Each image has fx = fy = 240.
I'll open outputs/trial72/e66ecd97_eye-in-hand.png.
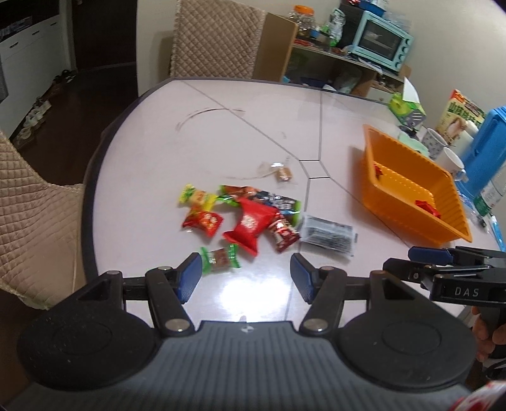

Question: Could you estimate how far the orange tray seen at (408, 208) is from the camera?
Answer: 31.8 cm

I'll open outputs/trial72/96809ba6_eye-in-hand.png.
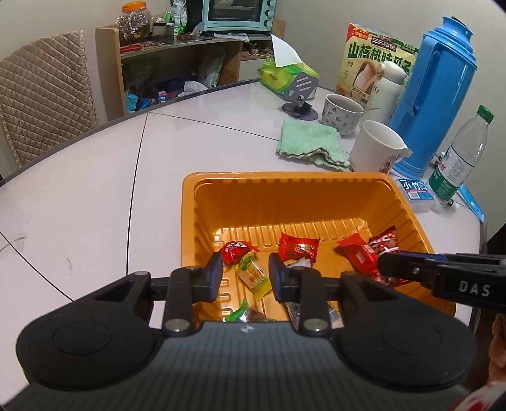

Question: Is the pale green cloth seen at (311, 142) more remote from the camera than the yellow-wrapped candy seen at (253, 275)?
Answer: yes

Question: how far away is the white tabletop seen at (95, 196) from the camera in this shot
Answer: 28.7 cm

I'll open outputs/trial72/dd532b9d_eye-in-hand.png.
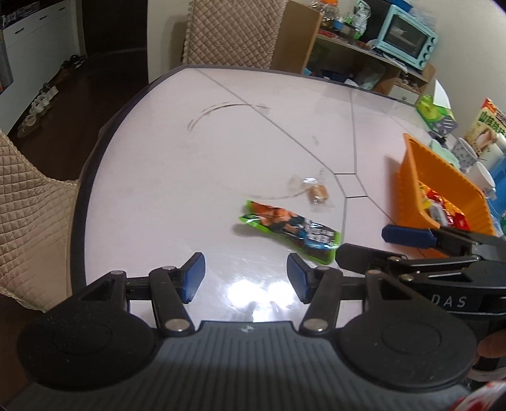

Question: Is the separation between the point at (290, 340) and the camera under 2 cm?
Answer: no

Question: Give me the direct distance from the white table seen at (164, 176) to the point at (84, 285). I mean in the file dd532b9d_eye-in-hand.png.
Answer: 16.3 cm

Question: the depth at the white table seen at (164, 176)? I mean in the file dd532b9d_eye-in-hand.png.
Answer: 28.3 cm

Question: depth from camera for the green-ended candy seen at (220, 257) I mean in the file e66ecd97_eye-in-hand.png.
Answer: 25.6 cm

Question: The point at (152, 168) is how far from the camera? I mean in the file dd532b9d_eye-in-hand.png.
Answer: 28.7 cm

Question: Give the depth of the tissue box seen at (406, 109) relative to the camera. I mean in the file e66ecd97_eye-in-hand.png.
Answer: 66.2 cm

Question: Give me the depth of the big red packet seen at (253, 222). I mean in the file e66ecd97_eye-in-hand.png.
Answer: 28.0 cm

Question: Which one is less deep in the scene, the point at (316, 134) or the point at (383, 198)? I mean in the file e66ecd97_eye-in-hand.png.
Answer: the point at (383, 198)

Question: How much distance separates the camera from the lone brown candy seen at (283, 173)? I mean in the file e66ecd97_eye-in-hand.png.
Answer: 36.7 cm

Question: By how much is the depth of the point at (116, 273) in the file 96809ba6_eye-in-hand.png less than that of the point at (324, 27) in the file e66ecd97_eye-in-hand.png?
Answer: 88.2 cm

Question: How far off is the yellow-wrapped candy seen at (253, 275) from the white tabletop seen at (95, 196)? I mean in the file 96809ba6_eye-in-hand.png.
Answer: 24.4 cm

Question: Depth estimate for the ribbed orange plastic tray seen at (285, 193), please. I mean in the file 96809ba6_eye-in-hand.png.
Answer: 26.6 cm

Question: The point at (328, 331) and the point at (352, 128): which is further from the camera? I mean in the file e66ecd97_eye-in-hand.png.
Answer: the point at (352, 128)

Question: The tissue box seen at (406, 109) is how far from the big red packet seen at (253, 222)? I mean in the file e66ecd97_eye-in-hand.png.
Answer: 76.9 cm

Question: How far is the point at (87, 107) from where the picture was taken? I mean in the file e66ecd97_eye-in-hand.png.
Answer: 160.1 cm

